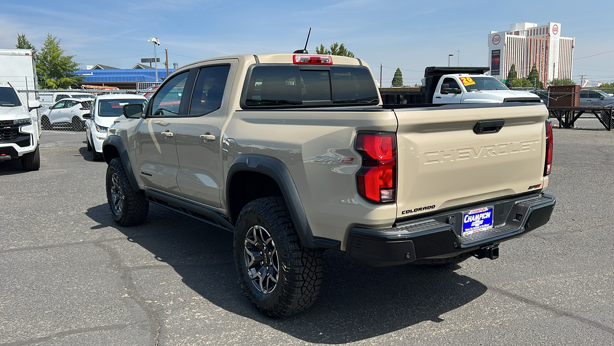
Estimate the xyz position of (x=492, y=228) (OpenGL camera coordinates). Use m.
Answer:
(1.31, -0.39, -3.55)

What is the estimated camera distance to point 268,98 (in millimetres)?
4402

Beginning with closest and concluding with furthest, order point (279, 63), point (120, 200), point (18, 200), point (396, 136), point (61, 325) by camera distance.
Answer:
1. point (396, 136)
2. point (61, 325)
3. point (279, 63)
4. point (120, 200)
5. point (18, 200)

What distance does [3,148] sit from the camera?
10289 mm

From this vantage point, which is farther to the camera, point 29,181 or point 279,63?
point 29,181

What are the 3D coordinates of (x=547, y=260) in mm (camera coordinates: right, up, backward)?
(2354, -850, -4926)

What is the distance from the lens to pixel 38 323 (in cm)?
364

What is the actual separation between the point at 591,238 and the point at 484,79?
1407 cm

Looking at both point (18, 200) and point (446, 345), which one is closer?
point (446, 345)

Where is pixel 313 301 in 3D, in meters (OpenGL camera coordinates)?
(0.05, -0.92, -3.61)

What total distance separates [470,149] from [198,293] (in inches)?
96.3

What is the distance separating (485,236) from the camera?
343 centimetres

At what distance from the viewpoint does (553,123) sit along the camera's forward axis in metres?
23.8

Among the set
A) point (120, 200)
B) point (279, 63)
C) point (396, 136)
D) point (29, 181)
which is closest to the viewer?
point (396, 136)

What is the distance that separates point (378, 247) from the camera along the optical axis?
3.02 metres

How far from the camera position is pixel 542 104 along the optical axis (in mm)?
3777

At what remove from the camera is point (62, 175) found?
1060 cm

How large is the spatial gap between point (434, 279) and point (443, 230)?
1.50 metres

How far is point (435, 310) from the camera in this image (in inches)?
152

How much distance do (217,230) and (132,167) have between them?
1.25 metres

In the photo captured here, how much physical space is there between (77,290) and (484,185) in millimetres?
3362

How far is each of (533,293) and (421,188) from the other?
1730 millimetres

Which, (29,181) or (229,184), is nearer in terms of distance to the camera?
(229,184)
